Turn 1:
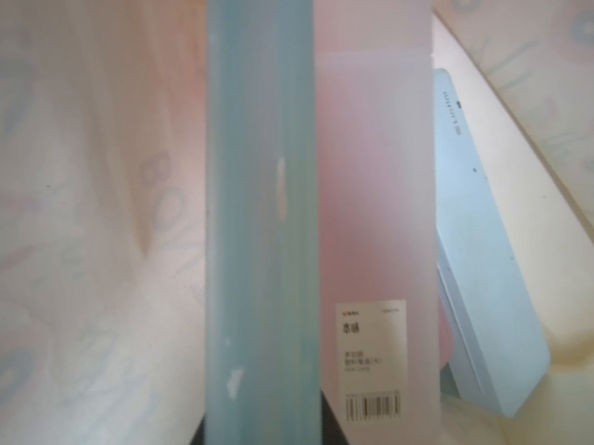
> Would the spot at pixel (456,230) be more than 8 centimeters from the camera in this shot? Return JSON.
{"estimate": true}
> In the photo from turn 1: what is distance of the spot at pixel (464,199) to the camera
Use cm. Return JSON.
{"estimate_cm": 18.0}
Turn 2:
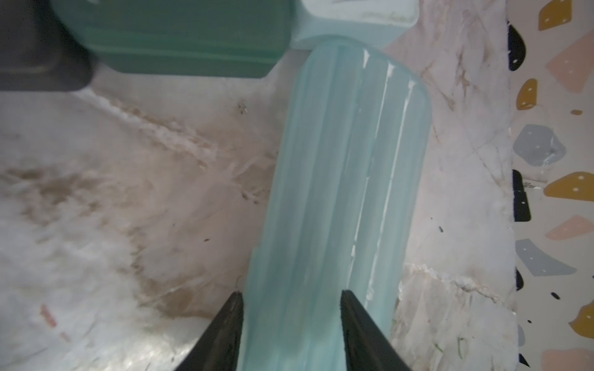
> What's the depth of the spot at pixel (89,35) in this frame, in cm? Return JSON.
{"estimate_cm": 6.0}
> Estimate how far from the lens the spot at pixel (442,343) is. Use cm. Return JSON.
{"estimate_cm": 16.2}
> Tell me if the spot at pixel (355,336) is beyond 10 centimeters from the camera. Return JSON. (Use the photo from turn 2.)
{"estimate": false}
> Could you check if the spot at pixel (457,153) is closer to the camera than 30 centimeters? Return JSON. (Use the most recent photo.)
{"estimate": true}
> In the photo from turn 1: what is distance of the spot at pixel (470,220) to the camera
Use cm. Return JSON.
{"estimate_cm": 18.0}
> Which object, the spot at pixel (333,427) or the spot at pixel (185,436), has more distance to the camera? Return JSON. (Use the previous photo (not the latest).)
{"estimate": "spot at pixel (185,436)"}
